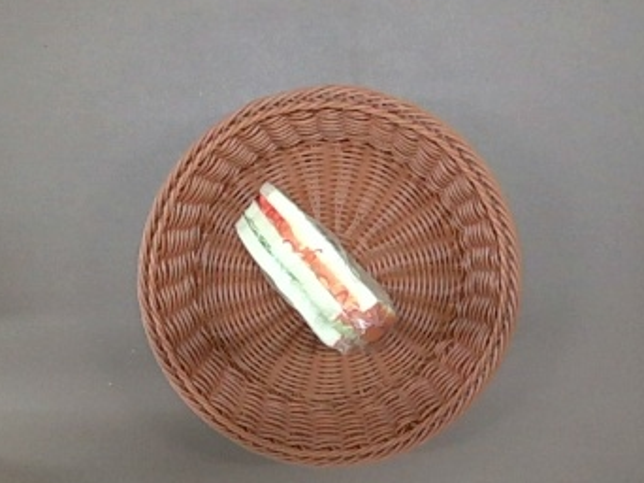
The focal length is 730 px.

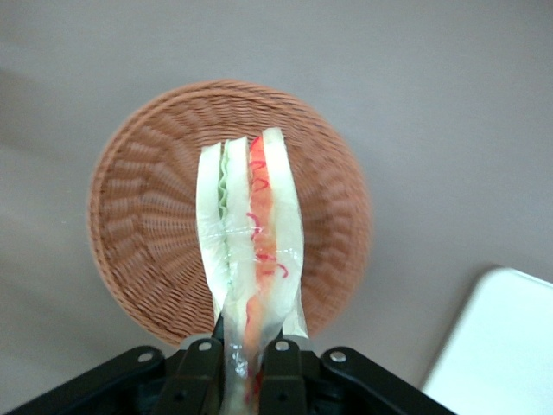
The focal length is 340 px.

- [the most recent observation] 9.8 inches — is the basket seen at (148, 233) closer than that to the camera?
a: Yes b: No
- b: No
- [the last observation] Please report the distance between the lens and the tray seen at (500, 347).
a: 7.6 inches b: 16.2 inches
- b: 16.2 inches
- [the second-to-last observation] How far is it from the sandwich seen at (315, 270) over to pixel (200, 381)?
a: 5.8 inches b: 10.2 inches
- a: 5.8 inches
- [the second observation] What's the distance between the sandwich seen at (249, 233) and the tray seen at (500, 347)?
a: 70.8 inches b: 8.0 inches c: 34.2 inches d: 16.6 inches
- d: 16.6 inches
